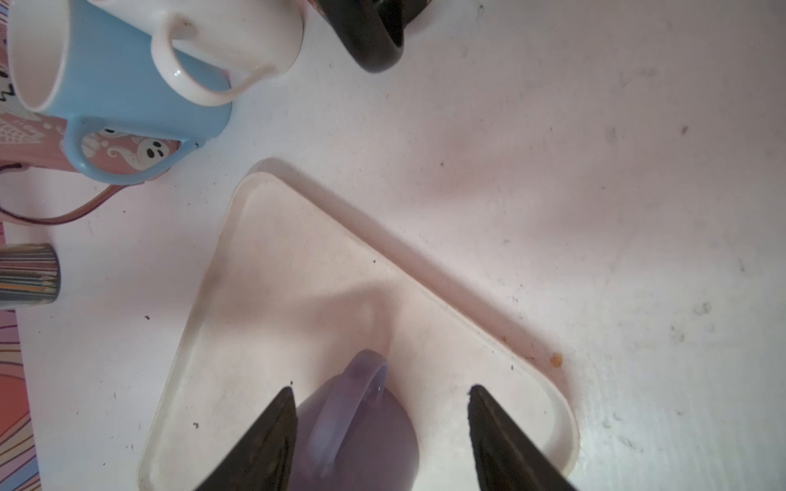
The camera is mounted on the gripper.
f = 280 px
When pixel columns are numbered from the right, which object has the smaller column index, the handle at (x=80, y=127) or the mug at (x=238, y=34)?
the mug

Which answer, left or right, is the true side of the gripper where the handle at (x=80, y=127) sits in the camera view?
left

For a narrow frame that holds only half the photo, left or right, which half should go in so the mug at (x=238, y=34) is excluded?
right

